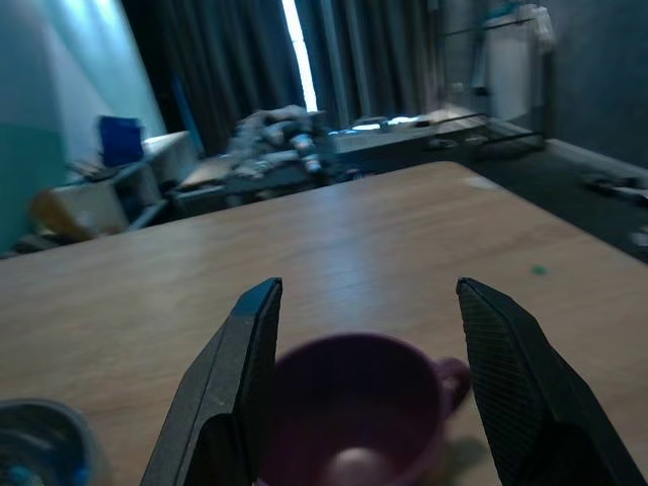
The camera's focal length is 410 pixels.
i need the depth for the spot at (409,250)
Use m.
~0.430 m
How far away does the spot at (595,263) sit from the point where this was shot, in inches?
~13.8 in
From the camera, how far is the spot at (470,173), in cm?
~60.6 cm
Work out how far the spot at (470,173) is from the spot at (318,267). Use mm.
~306 mm
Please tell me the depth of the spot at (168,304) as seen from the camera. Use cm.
~42.1 cm
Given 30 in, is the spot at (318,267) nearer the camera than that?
yep
